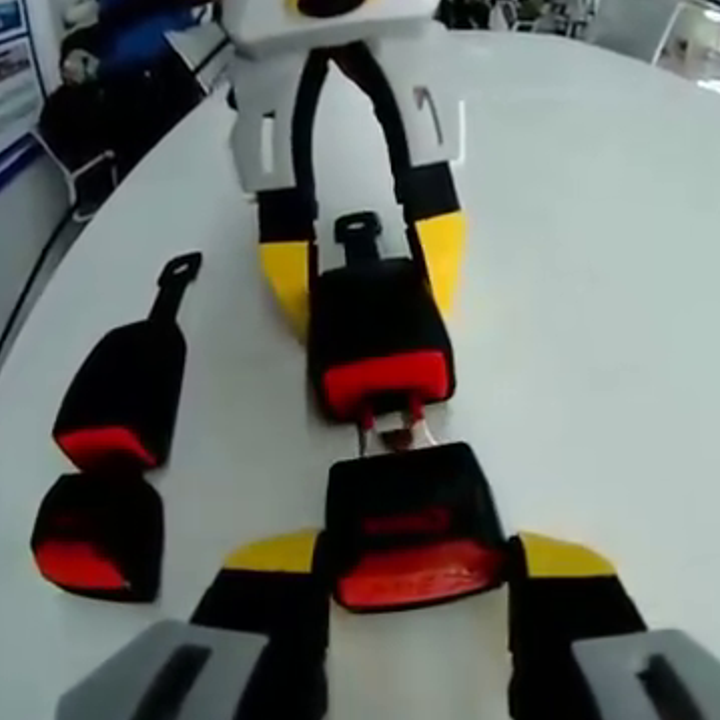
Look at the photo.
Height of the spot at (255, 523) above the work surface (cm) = 0.0
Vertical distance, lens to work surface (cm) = 13.6
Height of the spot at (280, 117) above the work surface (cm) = 9.3
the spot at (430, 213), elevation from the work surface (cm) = 4.9
